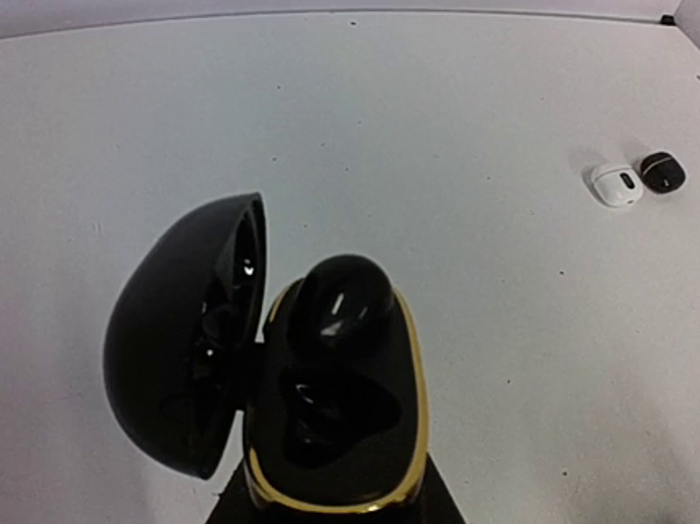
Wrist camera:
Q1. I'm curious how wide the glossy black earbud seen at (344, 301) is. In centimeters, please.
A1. Around 1.5 centimetres across.

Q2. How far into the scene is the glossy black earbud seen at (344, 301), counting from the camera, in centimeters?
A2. The depth is 8.3 centimetres.

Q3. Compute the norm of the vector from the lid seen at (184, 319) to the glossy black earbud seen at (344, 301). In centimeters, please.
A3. 2.4 centimetres

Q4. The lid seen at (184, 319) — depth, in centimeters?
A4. Roughly 7.3 centimetres.

